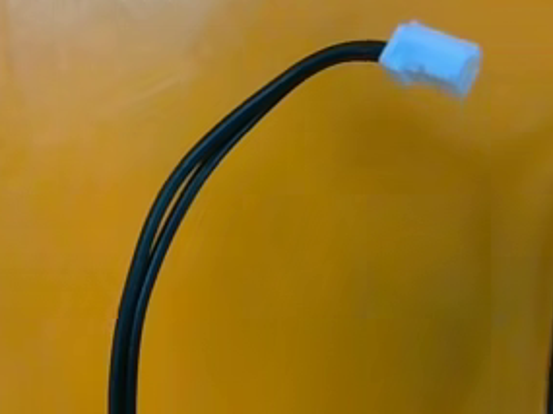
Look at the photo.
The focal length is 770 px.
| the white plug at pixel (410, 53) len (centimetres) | 1.5 |
